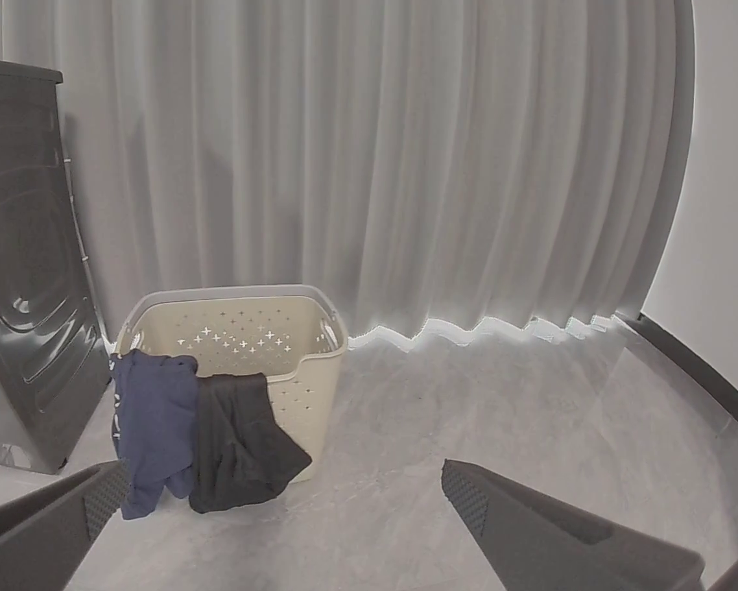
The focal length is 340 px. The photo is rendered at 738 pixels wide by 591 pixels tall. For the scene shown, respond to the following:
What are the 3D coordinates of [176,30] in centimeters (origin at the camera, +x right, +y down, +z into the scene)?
(-43.9, -68.1, 61.1)

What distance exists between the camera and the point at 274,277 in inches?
38.52

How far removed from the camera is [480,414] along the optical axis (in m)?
0.924

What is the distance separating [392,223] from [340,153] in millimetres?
252

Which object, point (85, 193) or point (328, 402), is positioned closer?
point (328, 402)

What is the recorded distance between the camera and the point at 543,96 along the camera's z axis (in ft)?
3.144

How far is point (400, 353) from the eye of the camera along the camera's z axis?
114.0 centimetres

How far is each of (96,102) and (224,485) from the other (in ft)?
3.147

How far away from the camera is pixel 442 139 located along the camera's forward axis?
0.905 m

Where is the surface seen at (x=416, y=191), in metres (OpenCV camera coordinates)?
(0.147, -0.302, 0.989)

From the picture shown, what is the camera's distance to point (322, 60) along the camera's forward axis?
72.6 cm

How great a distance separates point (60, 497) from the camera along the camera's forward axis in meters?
0.049

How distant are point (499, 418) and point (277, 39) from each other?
1159 millimetres

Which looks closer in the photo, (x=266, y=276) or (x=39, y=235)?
(x=39, y=235)

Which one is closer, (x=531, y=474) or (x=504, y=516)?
(x=504, y=516)

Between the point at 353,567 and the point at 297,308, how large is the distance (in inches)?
20.41

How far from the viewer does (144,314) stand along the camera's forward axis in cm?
54.7

